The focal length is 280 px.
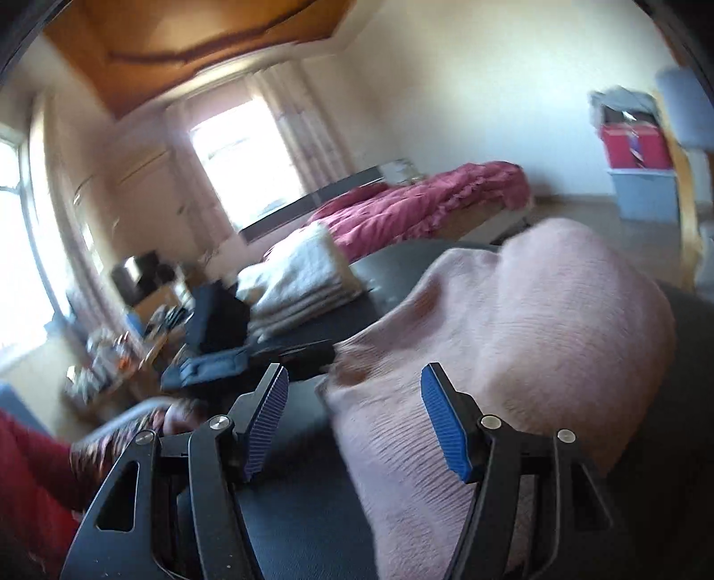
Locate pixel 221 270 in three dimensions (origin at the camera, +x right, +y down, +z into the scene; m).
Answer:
(-1.521, -0.326, 2.922)

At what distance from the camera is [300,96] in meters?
3.011

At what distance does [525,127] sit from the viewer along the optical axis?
72.45 inches

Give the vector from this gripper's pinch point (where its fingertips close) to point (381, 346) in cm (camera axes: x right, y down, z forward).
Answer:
(2.7, 1.1, 13.6)

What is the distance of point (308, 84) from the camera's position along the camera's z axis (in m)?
3.003

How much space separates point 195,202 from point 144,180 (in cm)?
85.3

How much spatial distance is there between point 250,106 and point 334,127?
123.4 cm

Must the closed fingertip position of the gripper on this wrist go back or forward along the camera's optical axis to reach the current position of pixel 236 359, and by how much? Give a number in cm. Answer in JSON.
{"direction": "forward", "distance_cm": 5.1}

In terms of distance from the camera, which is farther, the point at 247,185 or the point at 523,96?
the point at 247,185

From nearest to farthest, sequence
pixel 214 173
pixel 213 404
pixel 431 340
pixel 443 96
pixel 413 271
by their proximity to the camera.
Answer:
1. pixel 213 404
2. pixel 431 340
3. pixel 413 271
4. pixel 443 96
5. pixel 214 173

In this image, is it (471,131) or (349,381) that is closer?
(349,381)

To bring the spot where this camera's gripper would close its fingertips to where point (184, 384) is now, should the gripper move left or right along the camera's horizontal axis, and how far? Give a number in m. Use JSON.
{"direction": "left", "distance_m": 0.132}

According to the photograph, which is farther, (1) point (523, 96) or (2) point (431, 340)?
(1) point (523, 96)

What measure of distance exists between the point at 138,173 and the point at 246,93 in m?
1.797

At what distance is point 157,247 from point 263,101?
7.828 feet

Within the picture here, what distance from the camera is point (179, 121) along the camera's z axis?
252.3 centimetres

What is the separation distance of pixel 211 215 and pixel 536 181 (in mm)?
3671

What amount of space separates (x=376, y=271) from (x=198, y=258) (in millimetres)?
3113

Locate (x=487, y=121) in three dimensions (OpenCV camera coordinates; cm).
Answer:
(140.6, -184.2, 216.2)

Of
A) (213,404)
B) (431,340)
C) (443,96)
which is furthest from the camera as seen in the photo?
(443,96)

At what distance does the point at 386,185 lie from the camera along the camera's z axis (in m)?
3.096

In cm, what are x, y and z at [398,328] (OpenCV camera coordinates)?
(4.5, 3.0, 27.1)

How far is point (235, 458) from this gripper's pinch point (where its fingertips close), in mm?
75

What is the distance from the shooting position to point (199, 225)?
115.27 inches

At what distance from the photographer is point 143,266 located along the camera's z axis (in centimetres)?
207.4

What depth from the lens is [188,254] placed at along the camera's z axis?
9.625ft

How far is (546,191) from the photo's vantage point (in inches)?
80.87
